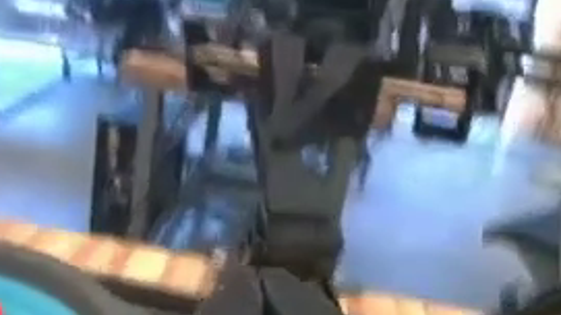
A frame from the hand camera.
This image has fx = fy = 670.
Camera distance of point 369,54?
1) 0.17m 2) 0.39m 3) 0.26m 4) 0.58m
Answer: 2) 0.39m
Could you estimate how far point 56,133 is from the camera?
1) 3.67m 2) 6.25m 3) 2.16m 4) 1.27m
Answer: 1) 3.67m
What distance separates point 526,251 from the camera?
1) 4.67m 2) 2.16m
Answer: 2) 2.16m
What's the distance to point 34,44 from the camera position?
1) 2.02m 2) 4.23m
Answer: 2) 4.23m
